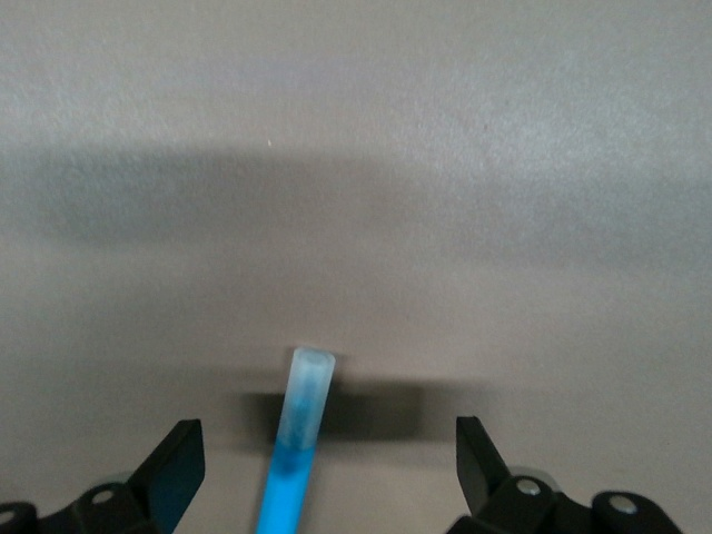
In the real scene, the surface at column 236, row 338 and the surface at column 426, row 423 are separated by 0.08 m, point to point.
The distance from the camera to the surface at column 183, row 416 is 0.17 m.
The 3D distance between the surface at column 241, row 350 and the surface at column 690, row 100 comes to 0.18 m.
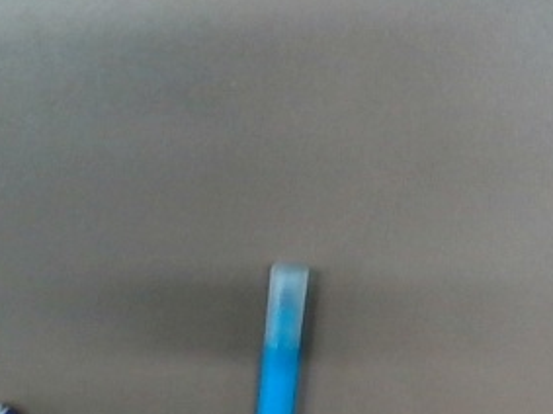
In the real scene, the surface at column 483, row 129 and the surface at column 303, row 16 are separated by 0.08 m, point to point.
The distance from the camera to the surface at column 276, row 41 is 0.30 m.
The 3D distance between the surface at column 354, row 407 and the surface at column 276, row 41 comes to 0.16 m.
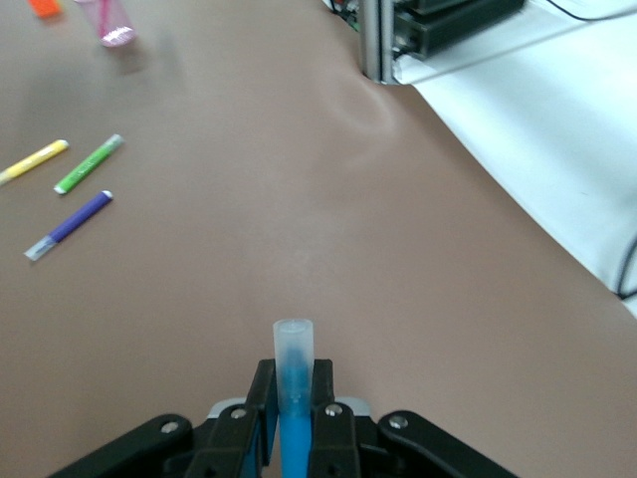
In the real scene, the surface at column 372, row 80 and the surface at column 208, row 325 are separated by 0.47 m, point to point.
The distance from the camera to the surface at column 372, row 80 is 0.64 m.
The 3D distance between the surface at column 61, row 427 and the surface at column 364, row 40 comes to 0.64 m.
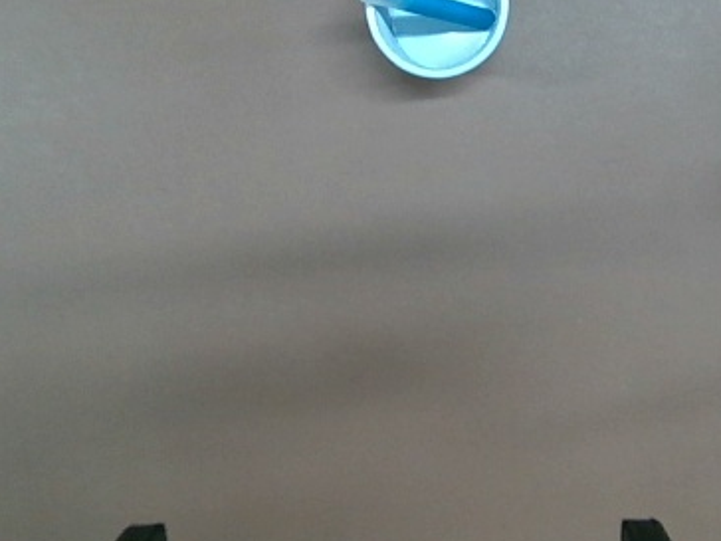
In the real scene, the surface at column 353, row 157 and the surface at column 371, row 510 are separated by 0.30 m, point to point.
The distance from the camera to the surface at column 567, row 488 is 0.63 m.
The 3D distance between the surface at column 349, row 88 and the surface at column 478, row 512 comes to 0.36 m.
